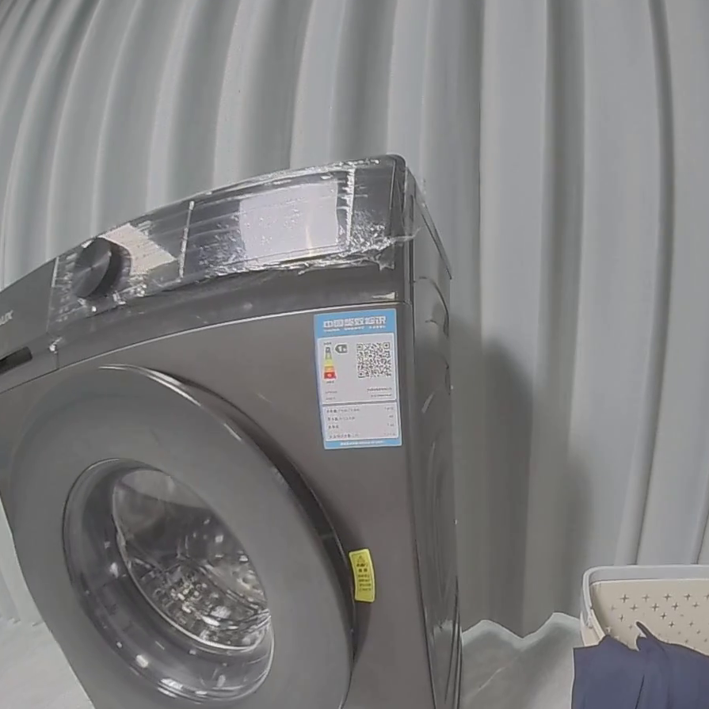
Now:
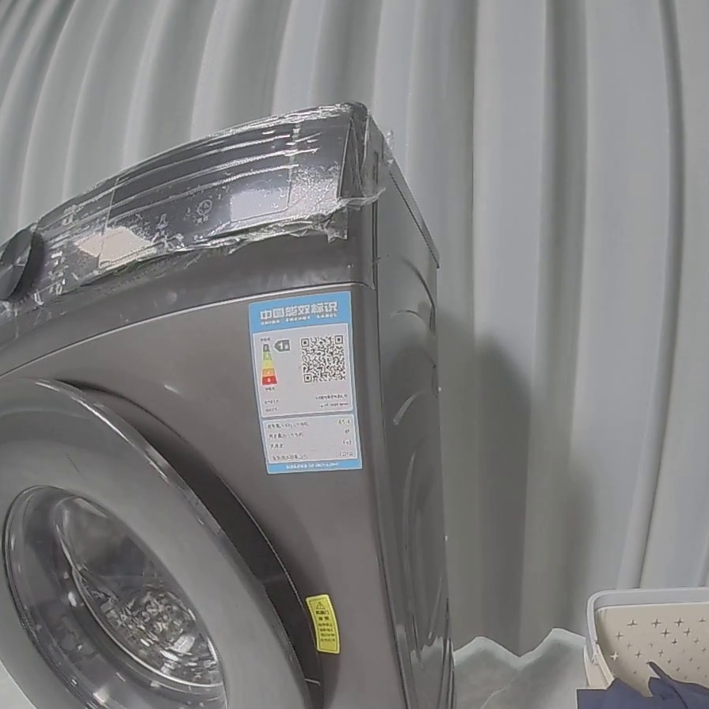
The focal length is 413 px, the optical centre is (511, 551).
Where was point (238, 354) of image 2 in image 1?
[304, 353]
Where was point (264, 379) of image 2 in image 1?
[325, 374]
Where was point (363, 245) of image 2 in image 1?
[404, 272]
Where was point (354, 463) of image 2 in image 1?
[396, 441]
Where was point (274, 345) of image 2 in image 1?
[334, 348]
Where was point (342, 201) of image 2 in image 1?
[390, 239]
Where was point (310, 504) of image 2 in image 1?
[359, 474]
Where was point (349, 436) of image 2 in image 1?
[393, 420]
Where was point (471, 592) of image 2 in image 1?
[477, 576]
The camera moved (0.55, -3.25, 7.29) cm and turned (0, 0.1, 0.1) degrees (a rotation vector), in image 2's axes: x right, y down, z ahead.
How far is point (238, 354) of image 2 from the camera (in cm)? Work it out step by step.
Same point in image 1: (304, 353)
Lens distortion: too large to triangulate
Depth by eye ~ 21.3 cm
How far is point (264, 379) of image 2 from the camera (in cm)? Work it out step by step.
Same point in image 1: (325, 374)
Lens distortion: too large to triangulate
Depth by eye ~ 22.3 cm
